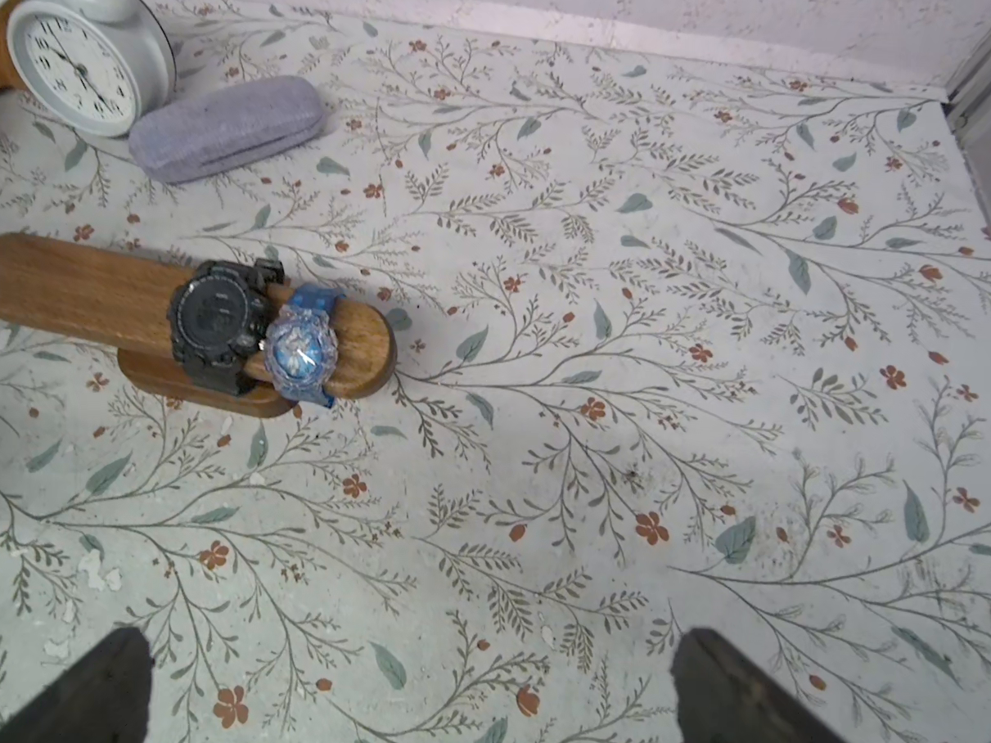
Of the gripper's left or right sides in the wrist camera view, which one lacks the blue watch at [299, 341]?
right

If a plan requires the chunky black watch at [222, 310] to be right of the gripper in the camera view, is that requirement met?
no

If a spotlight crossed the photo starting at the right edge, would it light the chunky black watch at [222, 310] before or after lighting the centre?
after

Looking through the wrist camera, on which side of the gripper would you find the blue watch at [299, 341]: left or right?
left

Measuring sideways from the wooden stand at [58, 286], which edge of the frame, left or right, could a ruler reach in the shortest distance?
left

